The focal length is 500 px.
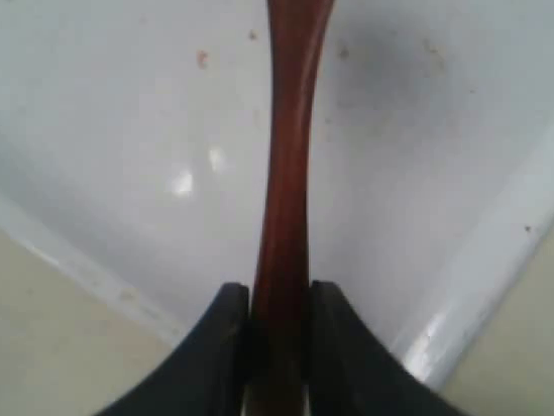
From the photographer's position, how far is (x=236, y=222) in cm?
14.4

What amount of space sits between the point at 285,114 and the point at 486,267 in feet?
0.383

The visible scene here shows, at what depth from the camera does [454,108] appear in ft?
0.546

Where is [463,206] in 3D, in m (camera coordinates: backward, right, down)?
(-0.172, 0.065, -0.001)

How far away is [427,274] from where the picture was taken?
6.71 inches

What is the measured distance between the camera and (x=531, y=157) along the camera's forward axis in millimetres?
181

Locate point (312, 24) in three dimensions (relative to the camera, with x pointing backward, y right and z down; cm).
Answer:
(-9.0, 0.6, -3.4)

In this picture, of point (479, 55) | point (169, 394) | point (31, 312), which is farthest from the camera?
point (479, 55)

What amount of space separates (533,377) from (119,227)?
0.165m

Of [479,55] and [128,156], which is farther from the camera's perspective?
[479,55]

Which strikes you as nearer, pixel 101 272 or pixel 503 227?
pixel 101 272

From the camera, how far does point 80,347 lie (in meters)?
0.133

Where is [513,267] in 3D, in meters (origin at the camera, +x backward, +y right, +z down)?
(-0.178, 0.084, 0.021)

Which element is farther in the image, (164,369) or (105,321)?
(105,321)

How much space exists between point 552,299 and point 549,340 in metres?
0.016

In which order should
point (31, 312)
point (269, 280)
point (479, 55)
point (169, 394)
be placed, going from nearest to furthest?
point (169, 394) < point (269, 280) < point (31, 312) < point (479, 55)

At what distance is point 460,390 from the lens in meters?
0.183

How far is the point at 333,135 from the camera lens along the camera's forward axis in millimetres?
151

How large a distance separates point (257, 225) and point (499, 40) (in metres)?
0.106

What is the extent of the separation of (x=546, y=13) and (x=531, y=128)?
4.1 centimetres

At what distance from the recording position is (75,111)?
0.125 m

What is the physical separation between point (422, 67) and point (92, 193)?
0.108 m

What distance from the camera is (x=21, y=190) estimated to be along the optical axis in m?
0.123
